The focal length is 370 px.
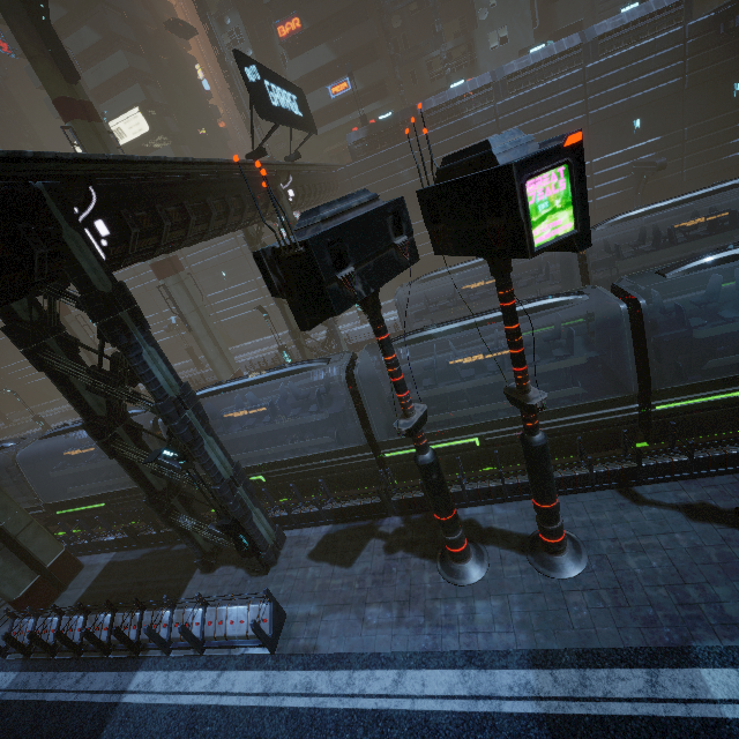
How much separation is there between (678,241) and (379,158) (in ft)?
73.3

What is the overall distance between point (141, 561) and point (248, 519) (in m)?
6.88

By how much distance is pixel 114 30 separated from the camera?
1510 inches

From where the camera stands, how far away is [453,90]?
91.4 feet

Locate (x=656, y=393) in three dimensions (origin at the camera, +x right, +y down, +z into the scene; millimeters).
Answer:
(8196, 676, 10555)

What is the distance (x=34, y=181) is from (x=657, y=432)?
17355mm

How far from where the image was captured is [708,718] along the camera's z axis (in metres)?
6.31

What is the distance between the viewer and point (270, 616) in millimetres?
10047

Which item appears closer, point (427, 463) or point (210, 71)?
point (427, 463)

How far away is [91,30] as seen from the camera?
125 ft

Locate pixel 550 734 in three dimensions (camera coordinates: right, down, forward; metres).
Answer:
(3.32, 6.71, 6.78)

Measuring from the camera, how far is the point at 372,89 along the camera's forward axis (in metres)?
35.9

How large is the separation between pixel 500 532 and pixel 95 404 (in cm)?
1210

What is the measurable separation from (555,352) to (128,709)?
1540cm

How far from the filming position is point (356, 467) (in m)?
13.5

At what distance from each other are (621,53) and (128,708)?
41174mm

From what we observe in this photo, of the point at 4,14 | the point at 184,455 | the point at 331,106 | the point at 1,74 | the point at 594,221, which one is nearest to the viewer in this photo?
the point at 184,455

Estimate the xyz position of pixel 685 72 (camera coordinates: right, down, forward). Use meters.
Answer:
(21.37, -20.12, 25.00)

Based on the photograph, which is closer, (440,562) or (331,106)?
(440,562)

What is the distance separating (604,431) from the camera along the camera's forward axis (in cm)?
1141

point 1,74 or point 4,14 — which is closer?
point 4,14

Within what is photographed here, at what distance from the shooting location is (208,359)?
1033 inches

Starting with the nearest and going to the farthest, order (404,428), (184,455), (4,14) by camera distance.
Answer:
1. (404,428)
2. (184,455)
3. (4,14)
